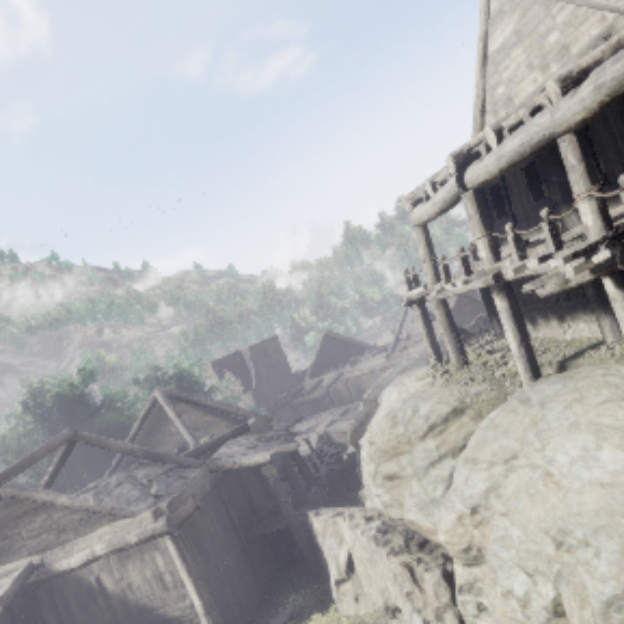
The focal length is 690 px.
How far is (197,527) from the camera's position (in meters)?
22.2

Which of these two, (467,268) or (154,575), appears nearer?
(467,268)

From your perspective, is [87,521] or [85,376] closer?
[87,521]

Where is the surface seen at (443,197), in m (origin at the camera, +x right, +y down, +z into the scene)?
(3.06, -2.70, 17.02)

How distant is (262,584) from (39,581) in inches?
315

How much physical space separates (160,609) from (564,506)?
46.0 ft

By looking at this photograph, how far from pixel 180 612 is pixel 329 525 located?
515 cm

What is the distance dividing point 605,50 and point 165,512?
16.7 metres

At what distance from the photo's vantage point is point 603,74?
33.1ft

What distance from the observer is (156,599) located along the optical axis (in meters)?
20.3

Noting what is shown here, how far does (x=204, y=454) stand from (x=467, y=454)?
17464 mm

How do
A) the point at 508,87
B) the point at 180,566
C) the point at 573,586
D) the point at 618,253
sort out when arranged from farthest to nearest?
the point at 180,566
the point at 508,87
the point at 618,253
the point at 573,586

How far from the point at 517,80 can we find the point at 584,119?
6.66 m

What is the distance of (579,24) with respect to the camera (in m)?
14.0

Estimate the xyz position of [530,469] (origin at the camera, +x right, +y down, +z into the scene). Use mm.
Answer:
(3868, 2887, 12818)

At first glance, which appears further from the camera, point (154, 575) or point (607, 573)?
point (154, 575)

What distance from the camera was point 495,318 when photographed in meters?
22.7

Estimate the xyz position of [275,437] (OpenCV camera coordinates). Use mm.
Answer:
(-1593, 5051, 27344)

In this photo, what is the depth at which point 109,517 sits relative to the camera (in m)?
20.6

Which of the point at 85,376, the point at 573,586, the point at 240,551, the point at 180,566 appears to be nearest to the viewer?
the point at 573,586

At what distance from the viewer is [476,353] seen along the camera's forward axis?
22.0m

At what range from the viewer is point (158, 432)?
3487 centimetres

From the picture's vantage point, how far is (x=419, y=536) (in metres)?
17.1
